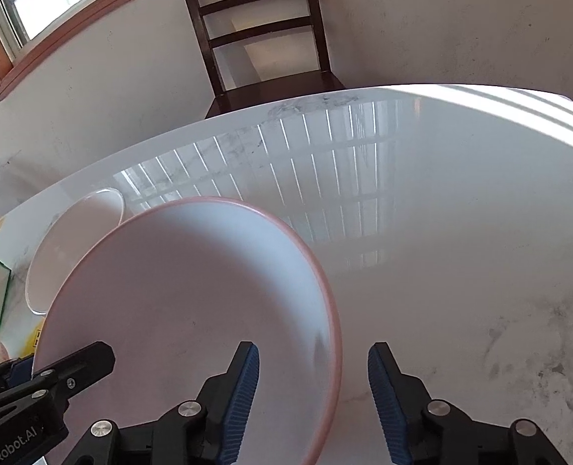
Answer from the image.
[INFO] proximity winner point 378,141 vs the large pink bowl at 194,307: the large pink bowl at 194,307
[INFO] depth at the white marble table at 488,257: 17.5 cm
[INFO] camera range to the dark wooden chair at 264,28: 72.3 cm
[INFO] the white marble table at 488,257–the large pink bowl at 194,307 distance: 19.1 cm
[INFO] point 534,328 observed depth: 13.5 cm
[INFO] point 339,67 observed depth: 84.8 cm
[INFO] point 191,111 distance from lens: 92.0 cm
